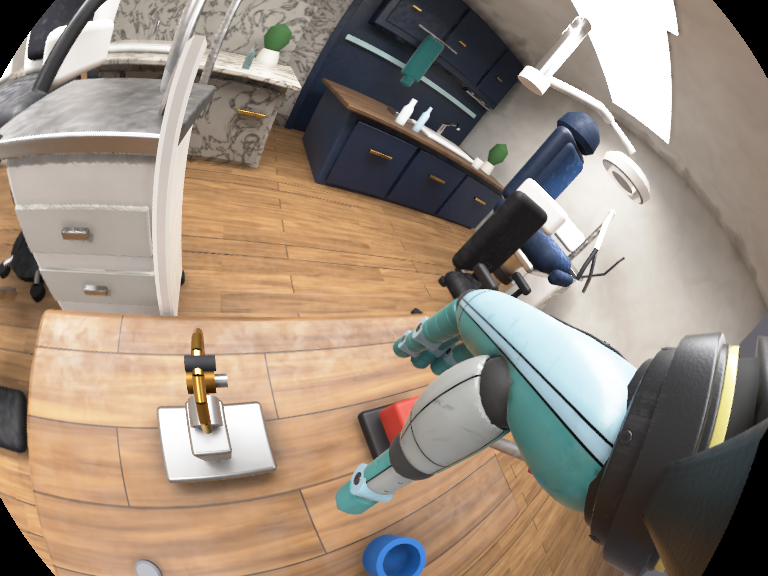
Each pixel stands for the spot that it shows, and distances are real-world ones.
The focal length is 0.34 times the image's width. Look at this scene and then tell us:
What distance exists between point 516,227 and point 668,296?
2.72 meters

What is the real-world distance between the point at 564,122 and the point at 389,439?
2517 millimetres

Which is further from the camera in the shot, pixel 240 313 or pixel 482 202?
pixel 482 202

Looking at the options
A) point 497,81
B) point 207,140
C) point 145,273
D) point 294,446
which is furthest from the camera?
point 497,81

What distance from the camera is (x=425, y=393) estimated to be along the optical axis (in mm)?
95

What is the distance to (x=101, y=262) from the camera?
1.497 feet

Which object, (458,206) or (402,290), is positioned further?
(458,206)

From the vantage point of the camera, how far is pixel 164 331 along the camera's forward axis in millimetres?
362

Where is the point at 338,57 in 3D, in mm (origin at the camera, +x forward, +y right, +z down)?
(2488, -597, -3022)

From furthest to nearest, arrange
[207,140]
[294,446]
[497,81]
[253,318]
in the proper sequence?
1. [497,81]
2. [207,140]
3. [253,318]
4. [294,446]

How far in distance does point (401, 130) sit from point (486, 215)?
2204mm

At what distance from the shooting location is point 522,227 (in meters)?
1.30

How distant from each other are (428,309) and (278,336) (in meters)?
1.73

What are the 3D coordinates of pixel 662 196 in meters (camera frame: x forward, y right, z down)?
(1.781, 3.428, -1.126)

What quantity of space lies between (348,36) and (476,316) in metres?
3.83

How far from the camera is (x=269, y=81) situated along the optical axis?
54.41 inches

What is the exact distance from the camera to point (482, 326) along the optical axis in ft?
0.34

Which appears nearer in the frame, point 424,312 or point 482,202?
point 424,312

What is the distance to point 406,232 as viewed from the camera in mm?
2785

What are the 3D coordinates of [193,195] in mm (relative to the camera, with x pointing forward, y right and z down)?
(1515, -1412, -686)

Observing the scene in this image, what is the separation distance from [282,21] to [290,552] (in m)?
3.61

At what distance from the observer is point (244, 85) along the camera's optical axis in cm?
138.5

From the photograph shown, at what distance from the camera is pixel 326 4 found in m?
1.79
